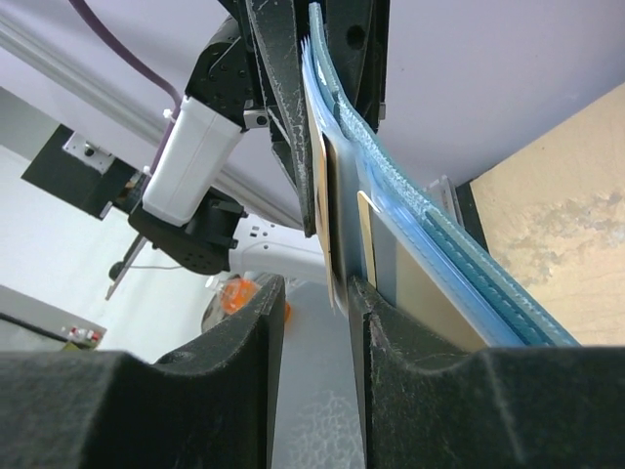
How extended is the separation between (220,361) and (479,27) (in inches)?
24.01

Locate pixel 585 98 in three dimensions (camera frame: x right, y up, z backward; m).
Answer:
(0.408, 0.217, -0.579)

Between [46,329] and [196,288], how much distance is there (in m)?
0.99

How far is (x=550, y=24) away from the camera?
20.31 inches

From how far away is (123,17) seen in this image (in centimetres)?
56.4

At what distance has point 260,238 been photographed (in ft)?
1.57

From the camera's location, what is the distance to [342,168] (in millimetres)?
126

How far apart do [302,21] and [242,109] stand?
15.3 centimetres

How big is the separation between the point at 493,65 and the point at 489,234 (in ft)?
0.83

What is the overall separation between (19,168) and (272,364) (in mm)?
3316

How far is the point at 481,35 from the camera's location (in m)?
0.54

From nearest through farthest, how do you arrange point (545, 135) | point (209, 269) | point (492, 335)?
point (492, 335)
point (209, 269)
point (545, 135)

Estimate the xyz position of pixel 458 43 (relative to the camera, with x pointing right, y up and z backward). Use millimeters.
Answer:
(201, 283, -548)

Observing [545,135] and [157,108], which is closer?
[545,135]

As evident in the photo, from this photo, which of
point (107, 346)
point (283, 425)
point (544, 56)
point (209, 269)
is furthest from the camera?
point (107, 346)

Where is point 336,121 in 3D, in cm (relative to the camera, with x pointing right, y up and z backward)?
(0.6, 4.0, -13.0)

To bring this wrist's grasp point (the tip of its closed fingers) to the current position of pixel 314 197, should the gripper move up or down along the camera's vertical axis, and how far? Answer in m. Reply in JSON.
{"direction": "up", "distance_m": 0.033}

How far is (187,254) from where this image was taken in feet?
1.52

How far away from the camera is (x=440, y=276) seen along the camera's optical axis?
99 millimetres

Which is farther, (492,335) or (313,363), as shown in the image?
(313,363)

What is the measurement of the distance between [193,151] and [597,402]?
1.195ft

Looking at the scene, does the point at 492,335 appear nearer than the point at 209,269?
Yes

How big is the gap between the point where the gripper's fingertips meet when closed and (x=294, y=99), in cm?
7.5

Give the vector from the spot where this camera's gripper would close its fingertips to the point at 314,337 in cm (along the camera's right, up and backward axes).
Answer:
(-0.7, -19.0, -65.7)

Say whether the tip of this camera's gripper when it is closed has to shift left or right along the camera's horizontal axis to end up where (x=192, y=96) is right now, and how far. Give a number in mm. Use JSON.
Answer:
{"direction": "left", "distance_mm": 98}

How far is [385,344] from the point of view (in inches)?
3.13

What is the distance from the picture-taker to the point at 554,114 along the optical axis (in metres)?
0.61
